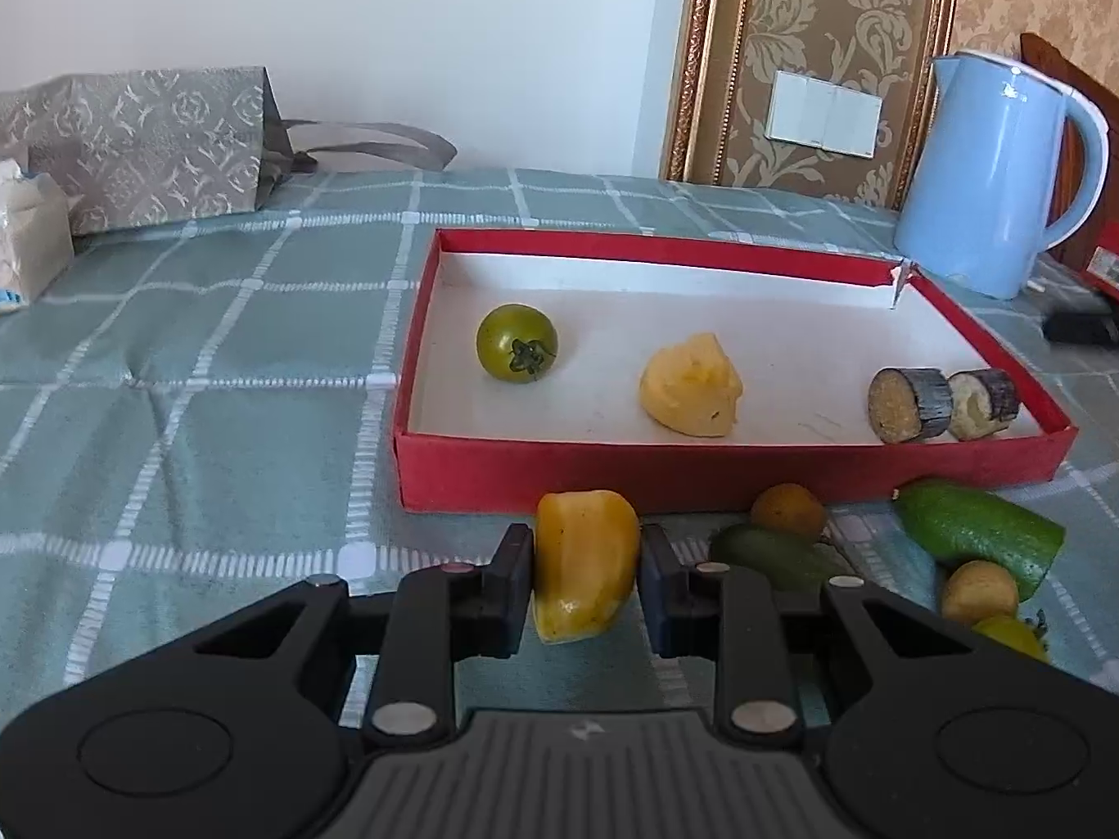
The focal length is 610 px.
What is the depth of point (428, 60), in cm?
64.4
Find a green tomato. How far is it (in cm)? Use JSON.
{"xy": [516, 343], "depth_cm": 24.6}
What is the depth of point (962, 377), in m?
0.267
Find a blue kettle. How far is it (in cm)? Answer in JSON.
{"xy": [994, 175], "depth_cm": 45.5}
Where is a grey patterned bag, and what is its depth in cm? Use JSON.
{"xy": [134, 151], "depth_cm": 35.3}
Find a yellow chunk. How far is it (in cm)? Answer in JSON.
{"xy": [691, 388], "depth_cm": 23.9}
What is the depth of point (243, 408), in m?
0.229
